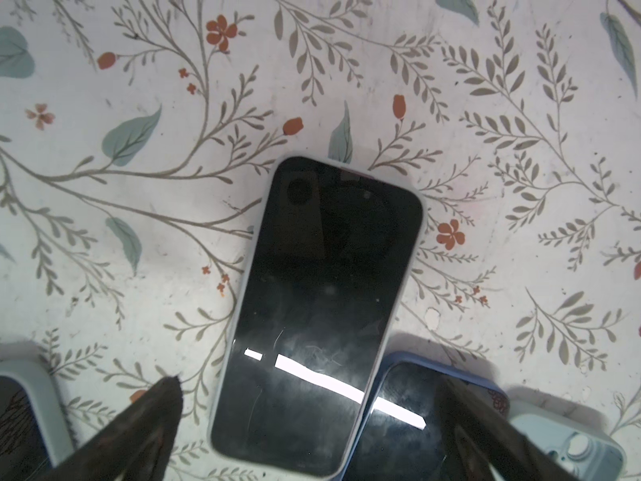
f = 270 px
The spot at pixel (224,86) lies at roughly five inches from the camera.
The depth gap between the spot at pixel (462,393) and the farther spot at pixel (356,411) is two inches.
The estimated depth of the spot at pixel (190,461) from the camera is six inches.
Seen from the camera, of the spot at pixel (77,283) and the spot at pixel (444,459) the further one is the spot at pixel (444,459).
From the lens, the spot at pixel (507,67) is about five inches away.
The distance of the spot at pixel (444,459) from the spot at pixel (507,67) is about seven inches.
